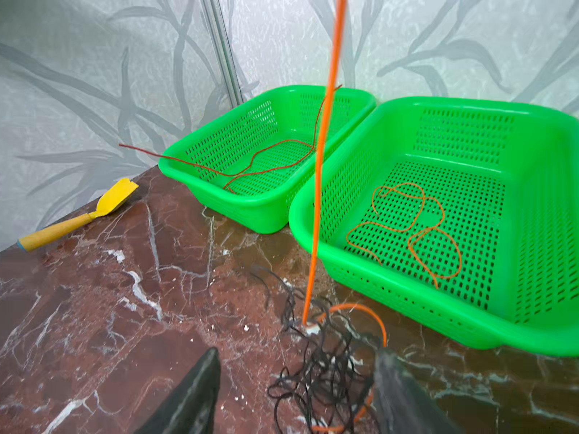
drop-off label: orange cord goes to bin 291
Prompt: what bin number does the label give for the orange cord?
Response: bin 291

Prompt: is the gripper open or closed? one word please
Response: open

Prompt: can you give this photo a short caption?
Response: sorting cords into green baskets

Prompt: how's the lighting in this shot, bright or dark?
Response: bright and clear

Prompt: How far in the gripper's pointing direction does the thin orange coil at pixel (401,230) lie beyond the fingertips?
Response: About 0.241 m along the axis.

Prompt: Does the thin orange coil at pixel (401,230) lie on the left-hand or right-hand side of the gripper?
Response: Looks like right.

